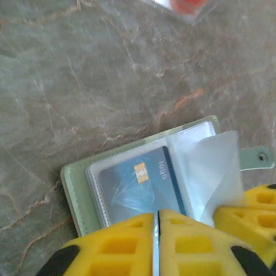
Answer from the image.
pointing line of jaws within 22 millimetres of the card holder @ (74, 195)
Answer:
no
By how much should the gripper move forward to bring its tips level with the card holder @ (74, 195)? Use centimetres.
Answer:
2 centimetres
